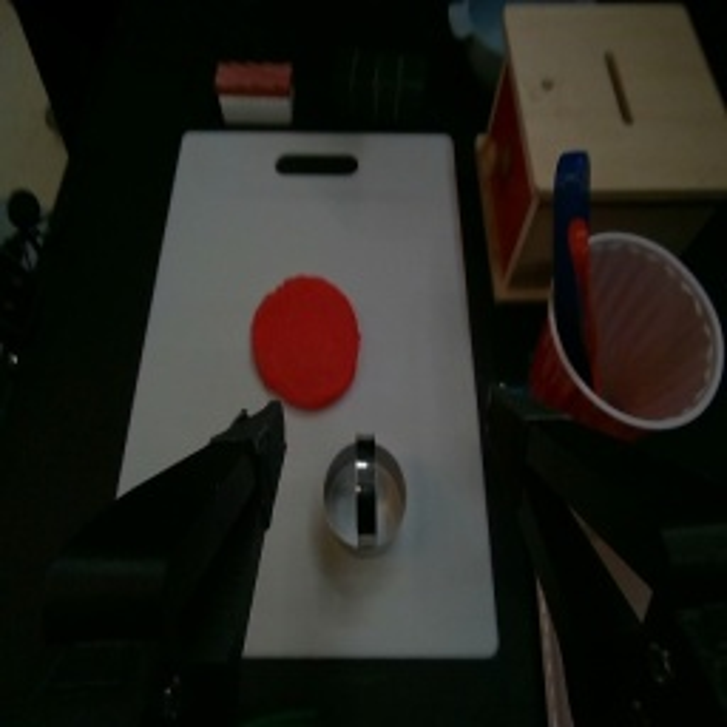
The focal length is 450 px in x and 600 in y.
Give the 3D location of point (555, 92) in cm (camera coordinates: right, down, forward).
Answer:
(14.1, -15.1, 33.0)

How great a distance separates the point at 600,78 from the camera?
1.109 feet

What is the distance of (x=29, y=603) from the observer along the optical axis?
294 millimetres

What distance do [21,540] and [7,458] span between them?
0.051 meters

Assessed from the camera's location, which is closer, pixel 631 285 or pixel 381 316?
pixel 631 285

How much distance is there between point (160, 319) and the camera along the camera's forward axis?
0.367 meters

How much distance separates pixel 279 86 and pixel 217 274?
156 millimetres

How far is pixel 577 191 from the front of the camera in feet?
0.764

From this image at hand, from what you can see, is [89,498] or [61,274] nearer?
[89,498]

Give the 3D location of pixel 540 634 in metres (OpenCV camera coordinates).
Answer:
(0.117, 0.136, 0.295)

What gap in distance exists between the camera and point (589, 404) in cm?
25.3

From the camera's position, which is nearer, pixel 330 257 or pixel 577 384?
pixel 577 384

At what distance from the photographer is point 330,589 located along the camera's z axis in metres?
0.302

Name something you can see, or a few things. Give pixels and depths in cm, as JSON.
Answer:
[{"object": "single red disc", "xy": [308, 336], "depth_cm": 35.8}]

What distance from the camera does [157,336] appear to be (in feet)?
1.186

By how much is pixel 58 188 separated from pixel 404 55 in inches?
14.50

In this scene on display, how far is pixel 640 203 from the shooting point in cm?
31.3

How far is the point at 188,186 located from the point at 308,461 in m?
0.235
